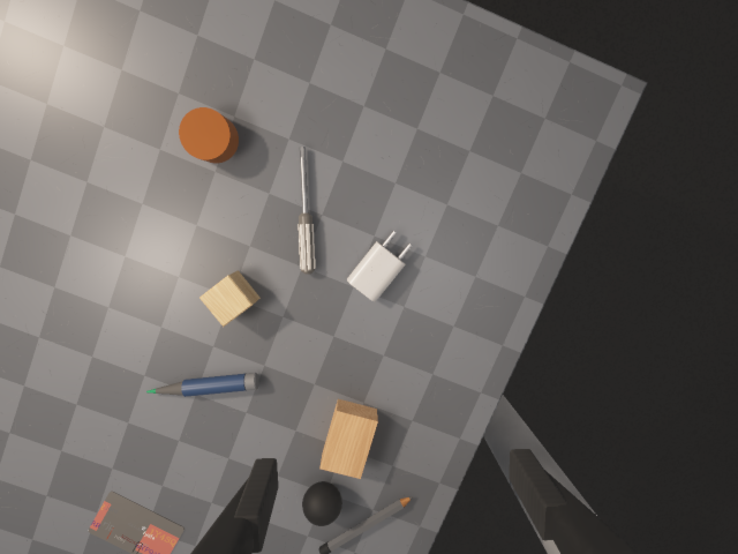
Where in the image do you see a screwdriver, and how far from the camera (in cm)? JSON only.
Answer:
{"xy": [306, 224], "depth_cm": 41.1}

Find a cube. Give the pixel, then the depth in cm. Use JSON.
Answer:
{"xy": [230, 298], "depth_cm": 39.9}

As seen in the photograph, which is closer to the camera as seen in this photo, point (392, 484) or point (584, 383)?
point (392, 484)

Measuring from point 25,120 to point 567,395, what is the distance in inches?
58.21

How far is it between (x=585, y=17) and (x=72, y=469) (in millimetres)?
1524

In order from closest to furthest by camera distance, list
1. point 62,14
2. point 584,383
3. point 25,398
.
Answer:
1. point 62,14
2. point 25,398
3. point 584,383

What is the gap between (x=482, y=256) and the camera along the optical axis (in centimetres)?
43.2

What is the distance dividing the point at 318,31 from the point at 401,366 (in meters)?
0.322

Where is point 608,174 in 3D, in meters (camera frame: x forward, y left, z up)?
(1.320, -0.708, 0.302)

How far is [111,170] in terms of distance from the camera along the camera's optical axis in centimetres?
41.3

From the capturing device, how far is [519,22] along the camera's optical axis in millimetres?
1253

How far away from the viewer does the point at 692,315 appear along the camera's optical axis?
4.554 ft

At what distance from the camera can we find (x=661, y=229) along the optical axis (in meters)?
1.346

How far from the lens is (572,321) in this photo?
1383mm

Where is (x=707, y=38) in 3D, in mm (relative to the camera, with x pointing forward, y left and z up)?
(1269, -963, 678)

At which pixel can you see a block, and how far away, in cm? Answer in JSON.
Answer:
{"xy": [348, 439], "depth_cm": 42.7}

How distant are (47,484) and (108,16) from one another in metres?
0.458

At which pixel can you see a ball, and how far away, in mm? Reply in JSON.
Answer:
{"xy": [322, 503], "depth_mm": 427}

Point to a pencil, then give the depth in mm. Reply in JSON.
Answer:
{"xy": [364, 525], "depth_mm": 461}

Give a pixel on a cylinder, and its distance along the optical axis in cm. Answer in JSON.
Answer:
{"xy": [208, 135], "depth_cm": 38.3}

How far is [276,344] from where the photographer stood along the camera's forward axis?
44.1 cm

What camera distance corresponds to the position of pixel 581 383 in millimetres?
1414

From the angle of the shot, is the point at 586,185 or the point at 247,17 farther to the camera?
the point at 586,185
